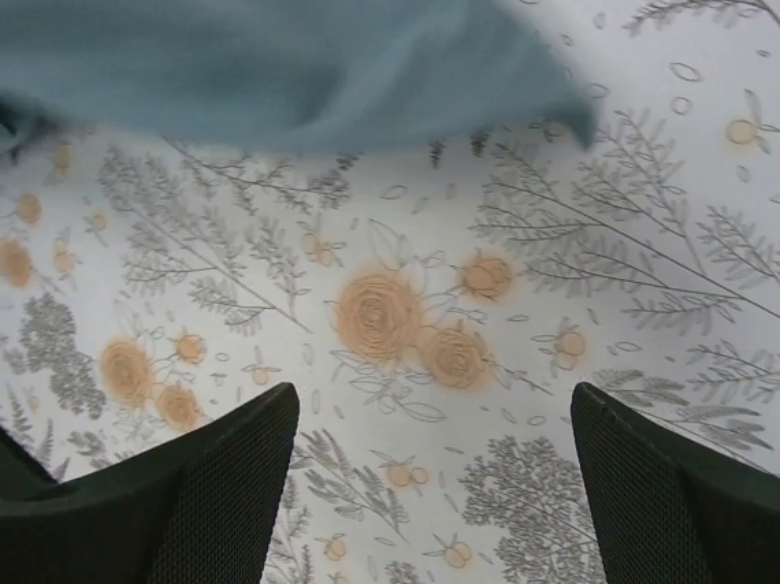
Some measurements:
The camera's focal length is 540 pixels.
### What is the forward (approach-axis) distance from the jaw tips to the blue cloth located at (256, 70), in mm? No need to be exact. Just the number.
161

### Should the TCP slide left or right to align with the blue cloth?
left

